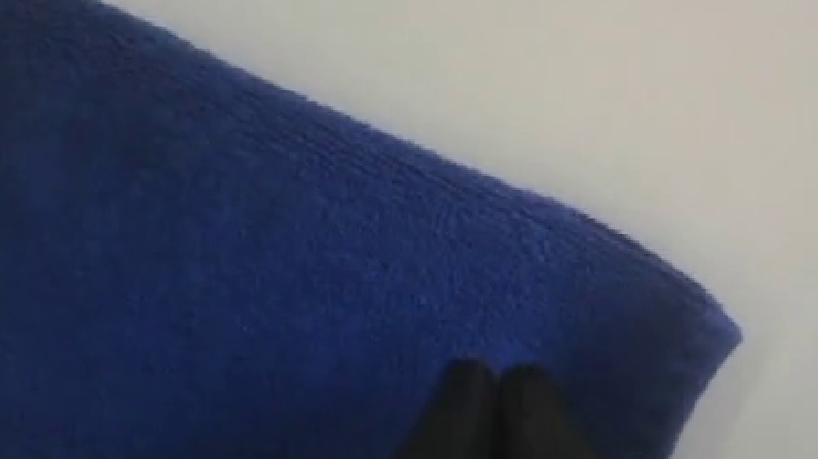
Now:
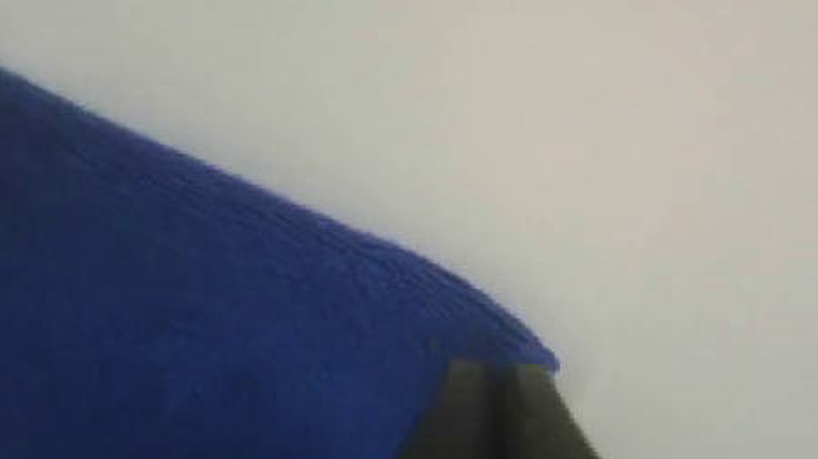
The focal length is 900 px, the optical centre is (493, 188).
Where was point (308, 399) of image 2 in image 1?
hidden
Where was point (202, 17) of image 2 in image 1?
out of view
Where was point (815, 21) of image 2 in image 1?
out of view
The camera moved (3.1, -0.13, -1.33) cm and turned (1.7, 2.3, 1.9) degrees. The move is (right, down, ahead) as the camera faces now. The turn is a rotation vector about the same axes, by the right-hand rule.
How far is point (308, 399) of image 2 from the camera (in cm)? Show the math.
In image 1: hidden, so can't triangulate
Depth by eye ≈ 14.5 cm
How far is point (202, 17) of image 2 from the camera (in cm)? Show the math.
In image 1: out of view, so can't triangulate
Depth by eye ≈ 16.4 cm
